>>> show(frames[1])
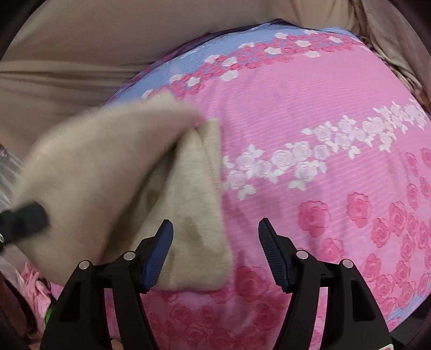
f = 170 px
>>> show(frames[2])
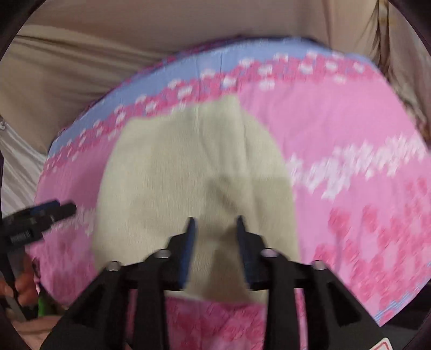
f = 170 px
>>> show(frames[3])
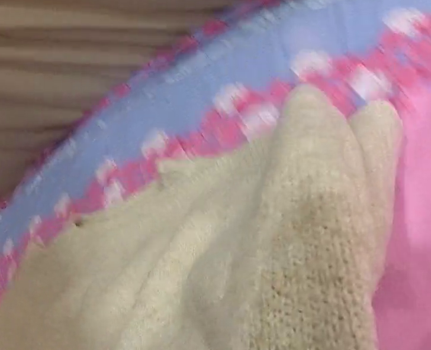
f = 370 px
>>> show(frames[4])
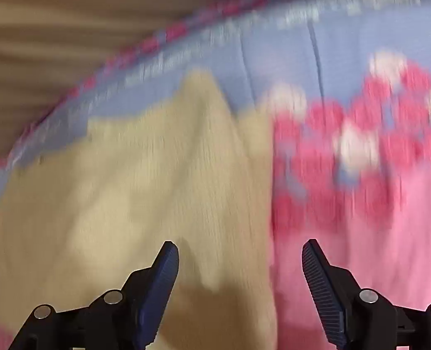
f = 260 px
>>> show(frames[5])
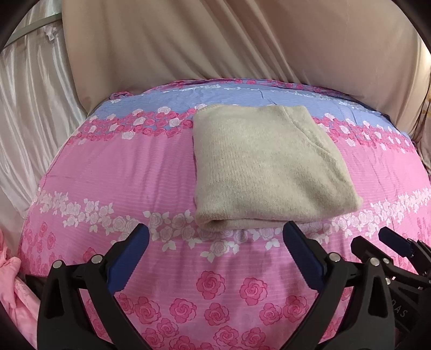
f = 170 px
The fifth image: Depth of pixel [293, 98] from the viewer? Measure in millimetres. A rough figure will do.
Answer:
445 mm
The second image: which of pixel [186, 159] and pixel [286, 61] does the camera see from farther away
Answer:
pixel [286, 61]
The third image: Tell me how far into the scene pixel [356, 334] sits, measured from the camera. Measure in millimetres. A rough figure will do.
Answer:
77 mm
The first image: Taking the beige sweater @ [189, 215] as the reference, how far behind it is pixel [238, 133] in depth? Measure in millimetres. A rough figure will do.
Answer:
60 mm
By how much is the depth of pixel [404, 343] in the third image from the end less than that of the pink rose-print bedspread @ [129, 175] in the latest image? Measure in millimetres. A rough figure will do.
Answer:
106 mm
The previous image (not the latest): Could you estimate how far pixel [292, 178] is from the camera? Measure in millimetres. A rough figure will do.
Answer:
179 mm
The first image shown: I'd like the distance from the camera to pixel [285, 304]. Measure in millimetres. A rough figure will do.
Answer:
121 mm
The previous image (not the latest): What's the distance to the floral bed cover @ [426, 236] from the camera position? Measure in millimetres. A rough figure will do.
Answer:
119 mm
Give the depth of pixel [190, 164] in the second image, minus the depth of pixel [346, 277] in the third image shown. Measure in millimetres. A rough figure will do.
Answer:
90 mm
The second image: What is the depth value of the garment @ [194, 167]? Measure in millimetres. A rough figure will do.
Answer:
174 mm
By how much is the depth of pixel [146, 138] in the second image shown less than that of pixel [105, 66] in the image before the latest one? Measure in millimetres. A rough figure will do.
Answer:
174 mm
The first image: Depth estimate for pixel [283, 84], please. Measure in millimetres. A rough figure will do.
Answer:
226 mm
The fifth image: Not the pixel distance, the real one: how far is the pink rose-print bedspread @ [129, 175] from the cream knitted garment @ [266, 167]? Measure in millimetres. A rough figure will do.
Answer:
224 mm
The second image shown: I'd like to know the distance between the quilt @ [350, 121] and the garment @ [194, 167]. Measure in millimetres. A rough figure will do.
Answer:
278 mm
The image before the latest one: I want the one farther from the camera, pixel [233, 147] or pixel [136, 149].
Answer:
pixel [136, 149]
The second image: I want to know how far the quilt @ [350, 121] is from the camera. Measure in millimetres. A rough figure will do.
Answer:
212 mm
